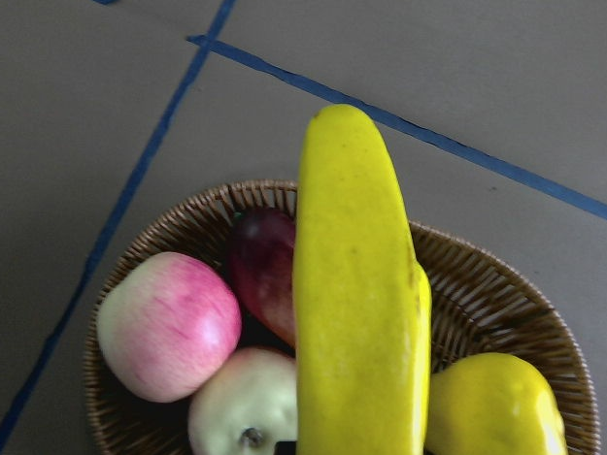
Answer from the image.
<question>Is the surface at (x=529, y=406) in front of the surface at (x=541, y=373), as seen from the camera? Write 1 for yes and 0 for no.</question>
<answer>1</answer>
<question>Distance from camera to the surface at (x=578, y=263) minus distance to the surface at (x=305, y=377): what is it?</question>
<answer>8.3 inches</answer>
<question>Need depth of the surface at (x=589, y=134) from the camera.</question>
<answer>12.8 inches</answer>
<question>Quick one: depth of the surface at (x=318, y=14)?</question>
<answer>13.9 inches</answer>
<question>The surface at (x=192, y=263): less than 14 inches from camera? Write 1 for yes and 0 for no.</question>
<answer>1</answer>
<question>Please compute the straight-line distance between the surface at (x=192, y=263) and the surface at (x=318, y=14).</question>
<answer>8.8 inches</answer>
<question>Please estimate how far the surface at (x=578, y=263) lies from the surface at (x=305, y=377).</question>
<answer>11.2 inches</answer>
